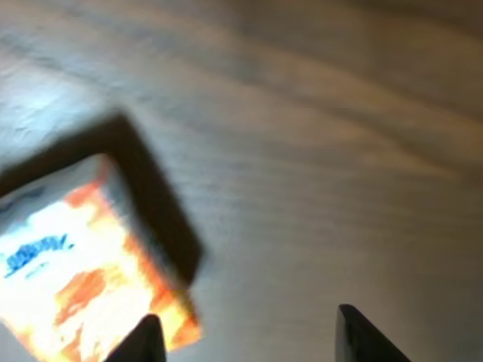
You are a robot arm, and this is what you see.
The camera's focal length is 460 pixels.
- distance from fingertips to the orange packet (centimeters): 7.3
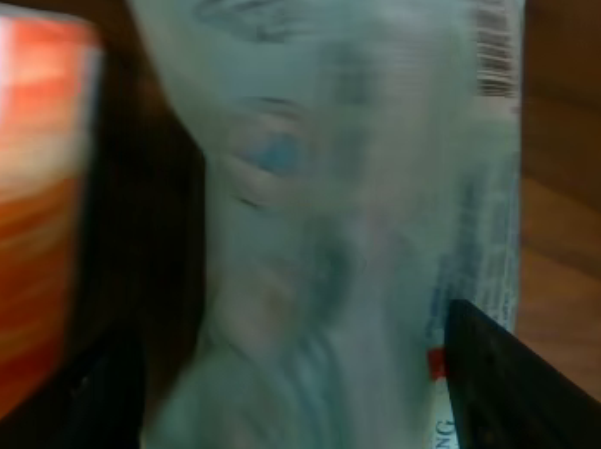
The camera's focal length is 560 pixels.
- distance from fingertips to the pale-green packet (centimeters): 5.9
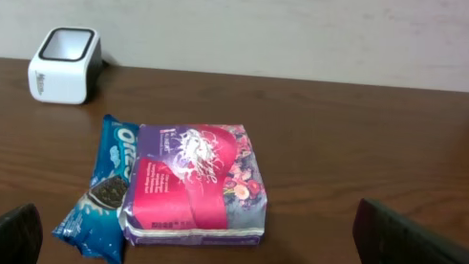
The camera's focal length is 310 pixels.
- distance from fingertips to the blue packet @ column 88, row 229 (centimeters): 18.3
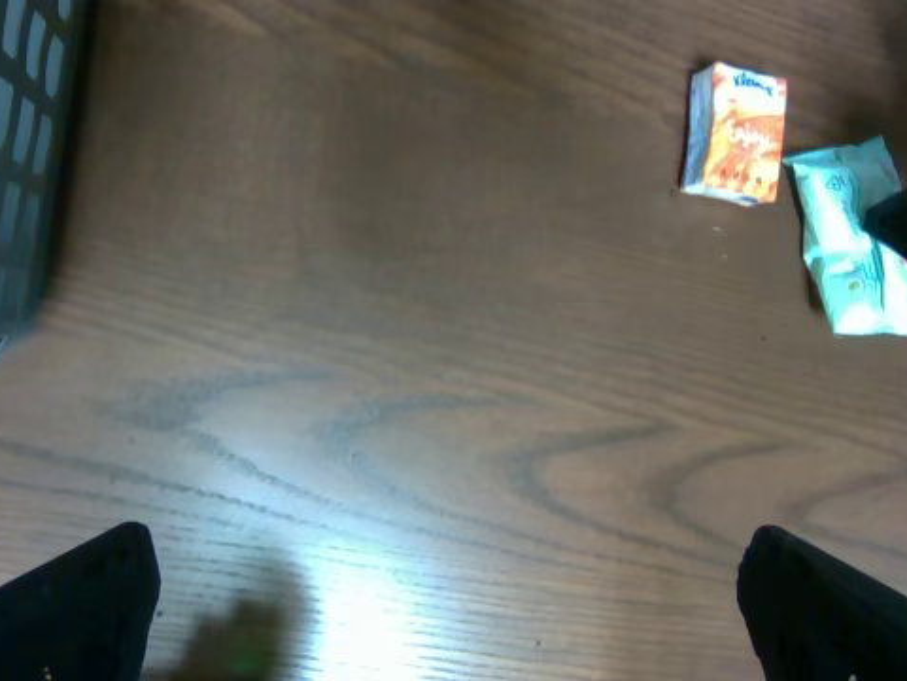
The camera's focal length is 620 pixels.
- distance from fingertips to the orange box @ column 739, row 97 (centimeters): 35.4
